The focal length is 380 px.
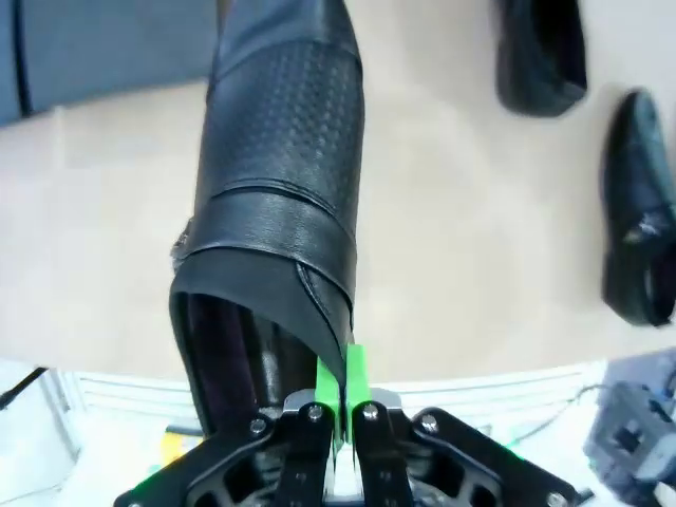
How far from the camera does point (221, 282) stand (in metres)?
0.112

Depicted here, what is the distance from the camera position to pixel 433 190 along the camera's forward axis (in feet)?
1.193

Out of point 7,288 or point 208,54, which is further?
point 7,288

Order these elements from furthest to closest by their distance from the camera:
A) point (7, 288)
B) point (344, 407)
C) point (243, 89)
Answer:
point (7, 288), point (243, 89), point (344, 407)

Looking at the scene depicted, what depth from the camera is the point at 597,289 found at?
0.396 meters

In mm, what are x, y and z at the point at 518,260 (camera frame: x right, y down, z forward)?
(196, -1, 385)

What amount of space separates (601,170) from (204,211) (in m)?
0.421

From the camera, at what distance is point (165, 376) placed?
1.395 feet

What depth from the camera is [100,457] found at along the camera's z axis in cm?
52.5

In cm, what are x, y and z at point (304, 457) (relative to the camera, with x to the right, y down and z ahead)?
(-0.8, 5.0, 9.0)

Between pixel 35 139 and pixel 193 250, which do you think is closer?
pixel 193 250

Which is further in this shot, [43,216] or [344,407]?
[43,216]

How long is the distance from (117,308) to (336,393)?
383 millimetres

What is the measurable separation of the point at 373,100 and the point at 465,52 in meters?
0.107

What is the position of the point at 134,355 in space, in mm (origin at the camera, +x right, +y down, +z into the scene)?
(-248, 115, 418)

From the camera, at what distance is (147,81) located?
27.1 cm

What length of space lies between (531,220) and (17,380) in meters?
1.082

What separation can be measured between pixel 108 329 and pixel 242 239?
39.5 centimetres

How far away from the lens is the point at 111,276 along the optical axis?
0.388 meters

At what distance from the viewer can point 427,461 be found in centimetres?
9.6

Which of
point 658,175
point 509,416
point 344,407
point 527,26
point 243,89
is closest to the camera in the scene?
point 344,407

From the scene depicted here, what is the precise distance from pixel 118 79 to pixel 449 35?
308 mm

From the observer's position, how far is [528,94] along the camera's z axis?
0.279 m
